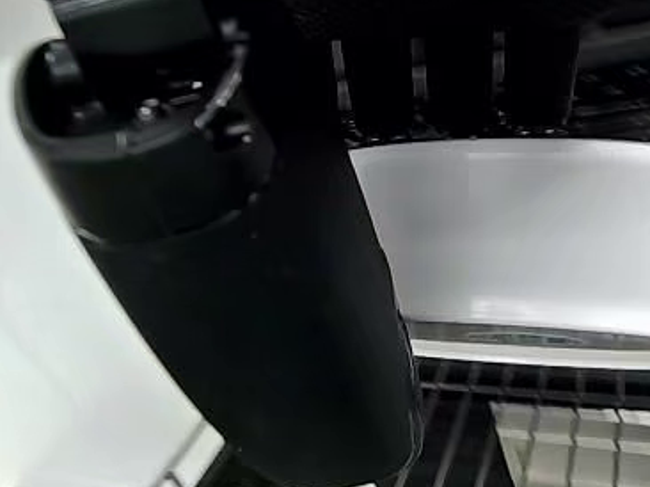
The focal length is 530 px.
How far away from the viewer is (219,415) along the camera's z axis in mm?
77

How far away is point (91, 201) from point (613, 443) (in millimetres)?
353

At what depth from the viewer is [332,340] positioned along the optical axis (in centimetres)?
6.8

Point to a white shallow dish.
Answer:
(588,246)

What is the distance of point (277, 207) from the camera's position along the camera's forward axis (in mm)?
60

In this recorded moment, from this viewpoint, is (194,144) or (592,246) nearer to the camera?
(194,144)

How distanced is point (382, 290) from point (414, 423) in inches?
1.01

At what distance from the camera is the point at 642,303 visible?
0.11 m

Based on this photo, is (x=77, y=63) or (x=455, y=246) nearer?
(x=77, y=63)

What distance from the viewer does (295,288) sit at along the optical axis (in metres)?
0.06

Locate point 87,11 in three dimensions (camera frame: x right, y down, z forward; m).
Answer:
(-0.022, -0.022, 0.055)

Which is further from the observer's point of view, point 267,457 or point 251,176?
point 267,457

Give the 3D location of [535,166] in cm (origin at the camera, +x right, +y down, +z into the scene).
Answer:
(4.1, -1.5, 9.8)

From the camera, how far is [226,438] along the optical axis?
0.08m

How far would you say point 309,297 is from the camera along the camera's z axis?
65mm

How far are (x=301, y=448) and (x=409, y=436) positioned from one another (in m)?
0.02

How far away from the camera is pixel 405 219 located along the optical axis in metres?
0.11
